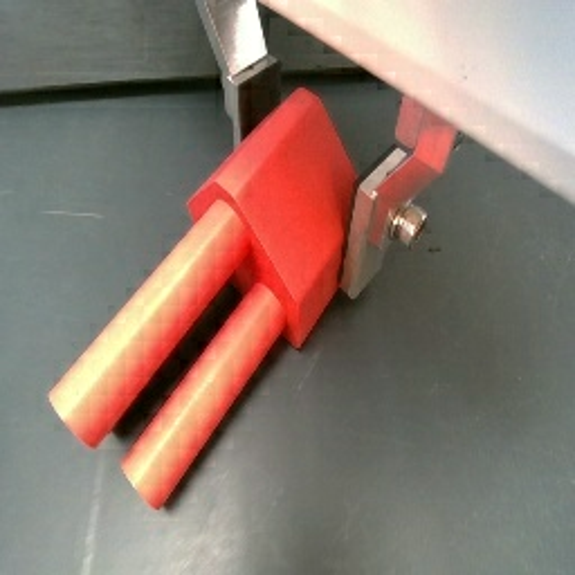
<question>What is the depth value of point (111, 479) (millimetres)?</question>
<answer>115 mm</answer>
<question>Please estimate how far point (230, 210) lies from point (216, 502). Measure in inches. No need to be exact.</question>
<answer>3 in</answer>
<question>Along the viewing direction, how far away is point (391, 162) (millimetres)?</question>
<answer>110 mm</answer>
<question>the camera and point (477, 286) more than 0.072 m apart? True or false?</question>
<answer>True</answer>
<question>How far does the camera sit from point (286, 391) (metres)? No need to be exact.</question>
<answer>0.13 m</answer>
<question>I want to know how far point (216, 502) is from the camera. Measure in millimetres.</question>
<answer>112 mm</answer>
